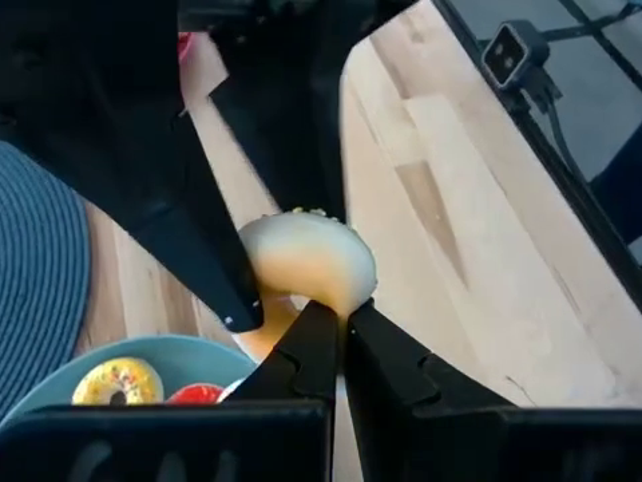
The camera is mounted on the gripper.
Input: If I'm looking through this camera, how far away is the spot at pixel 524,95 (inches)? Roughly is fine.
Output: Roughly 16 in.
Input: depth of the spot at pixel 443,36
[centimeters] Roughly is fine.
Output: That's 46 cm.
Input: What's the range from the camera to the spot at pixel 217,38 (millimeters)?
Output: 132 mm.
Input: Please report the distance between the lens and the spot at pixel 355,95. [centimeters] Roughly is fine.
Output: About 41 cm.
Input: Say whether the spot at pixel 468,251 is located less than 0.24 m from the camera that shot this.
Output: no
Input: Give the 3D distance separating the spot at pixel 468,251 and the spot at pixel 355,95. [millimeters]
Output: Straight line: 178 mm.
